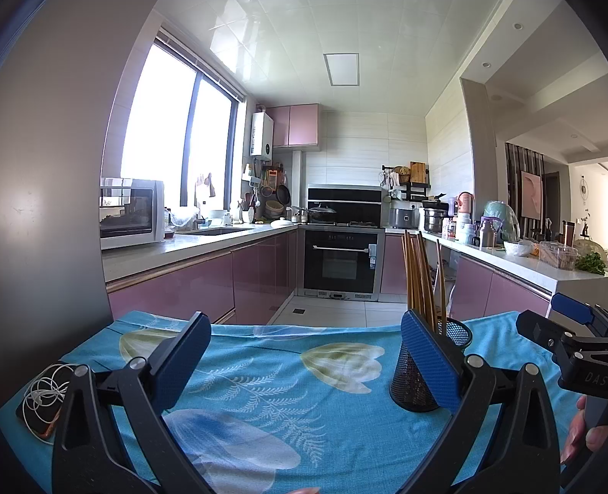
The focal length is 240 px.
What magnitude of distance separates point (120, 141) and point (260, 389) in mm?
1331

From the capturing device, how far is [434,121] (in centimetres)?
218.2

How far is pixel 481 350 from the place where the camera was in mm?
301

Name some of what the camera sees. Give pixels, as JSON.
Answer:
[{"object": "coiled white cable", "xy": [44, 385]}]

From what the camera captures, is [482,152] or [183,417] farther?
[482,152]

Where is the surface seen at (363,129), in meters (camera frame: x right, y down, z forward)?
(0.773, -1.528, 2.733)

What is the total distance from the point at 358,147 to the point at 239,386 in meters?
3.020

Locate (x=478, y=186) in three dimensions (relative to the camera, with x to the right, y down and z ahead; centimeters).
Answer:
(137.9, -47.6, 145.3)

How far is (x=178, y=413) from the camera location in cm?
19.1

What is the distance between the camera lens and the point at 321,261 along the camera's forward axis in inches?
99.10

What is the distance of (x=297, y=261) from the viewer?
2544 millimetres

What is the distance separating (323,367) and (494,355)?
0.306 meters

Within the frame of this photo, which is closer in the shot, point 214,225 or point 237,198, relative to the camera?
point 214,225

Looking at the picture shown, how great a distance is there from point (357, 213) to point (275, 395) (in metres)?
2.636

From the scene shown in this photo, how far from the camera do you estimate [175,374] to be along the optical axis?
2.79 inches

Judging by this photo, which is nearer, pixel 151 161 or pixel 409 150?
pixel 151 161

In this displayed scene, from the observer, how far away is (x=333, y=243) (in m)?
2.456

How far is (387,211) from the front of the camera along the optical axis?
277.3 centimetres
